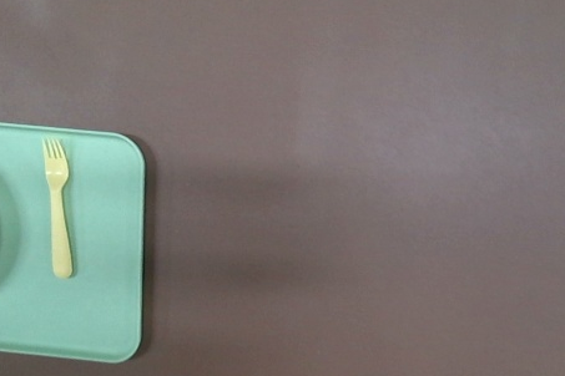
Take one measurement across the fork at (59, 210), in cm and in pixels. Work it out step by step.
True size ≈ 15.8 cm
Edge pixels: (54, 138), (65, 278)
Apparent size = sqrt((65 - 54)^2 + (278 - 138)^2) = 140 px
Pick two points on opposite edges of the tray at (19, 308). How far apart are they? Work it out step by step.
True size ≈ 26.7 cm
Edge pixels: (32, 352), (37, 126)
Apparent size = sqrt((37 - 32)^2 + (352 - 126)^2) = 226 px
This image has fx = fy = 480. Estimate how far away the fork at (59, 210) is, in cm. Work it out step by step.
Distance = focal length * true size / apparent size = 480 * 15.8 / 140 = 54.2 cm
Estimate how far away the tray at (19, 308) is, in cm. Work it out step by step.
Distance = focal length * true size / apparent size = 480 * 26.7 / 226 = 56.7 cm
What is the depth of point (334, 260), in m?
0.544
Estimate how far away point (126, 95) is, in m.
0.518
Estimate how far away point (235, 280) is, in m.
0.552
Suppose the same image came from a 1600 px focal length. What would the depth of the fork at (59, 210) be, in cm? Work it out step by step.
Distance = focal length * true size / apparent size = 1600 * 15.8 / 140 = 180.6 cm
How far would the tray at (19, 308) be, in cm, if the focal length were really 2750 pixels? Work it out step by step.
Distance = focal length * true size / apparent size = 2750 * 26.7 / 226 = 324.9 cm
